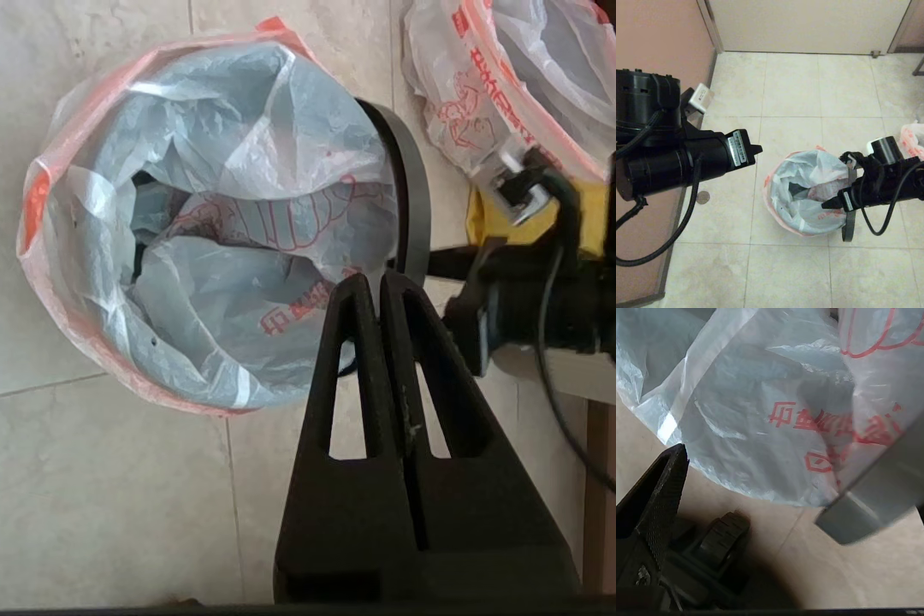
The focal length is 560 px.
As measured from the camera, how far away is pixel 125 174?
0.340 m

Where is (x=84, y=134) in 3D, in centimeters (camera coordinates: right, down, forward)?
(-12.2, -9.4, 30.8)

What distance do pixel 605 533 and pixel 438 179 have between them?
887mm

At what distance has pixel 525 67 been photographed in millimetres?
714

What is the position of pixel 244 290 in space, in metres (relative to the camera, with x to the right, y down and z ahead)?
(-0.049, -0.013, 0.434)

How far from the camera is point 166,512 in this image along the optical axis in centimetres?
66.4

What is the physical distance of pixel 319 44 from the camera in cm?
72.5

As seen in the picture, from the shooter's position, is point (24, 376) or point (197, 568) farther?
point (197, 568)

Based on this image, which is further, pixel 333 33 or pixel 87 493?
pixel 333 33

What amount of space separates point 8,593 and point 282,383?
41.2 cm

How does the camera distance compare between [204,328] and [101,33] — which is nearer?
[204,328]

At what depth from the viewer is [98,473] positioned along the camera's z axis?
0.616 meters

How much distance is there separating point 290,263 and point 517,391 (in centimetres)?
74.2

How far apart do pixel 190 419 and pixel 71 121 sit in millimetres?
428

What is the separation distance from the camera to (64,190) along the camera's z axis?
317 millimetres

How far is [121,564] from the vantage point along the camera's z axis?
640 mm

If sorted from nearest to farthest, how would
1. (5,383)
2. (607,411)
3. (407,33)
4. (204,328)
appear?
(204,328) < (5,383) < (407,33) < (607,411)

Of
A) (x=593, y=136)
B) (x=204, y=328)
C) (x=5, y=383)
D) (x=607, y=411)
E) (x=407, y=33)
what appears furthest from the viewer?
(x=607, y=411)

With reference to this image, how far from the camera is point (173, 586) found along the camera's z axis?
26.69 inches

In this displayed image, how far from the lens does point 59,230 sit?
321 mm

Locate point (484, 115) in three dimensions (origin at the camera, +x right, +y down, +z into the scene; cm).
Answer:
(24.1, -26.2, 75.0)

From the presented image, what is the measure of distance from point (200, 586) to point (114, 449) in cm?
22.4

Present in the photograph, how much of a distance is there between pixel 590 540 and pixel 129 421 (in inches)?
42.97
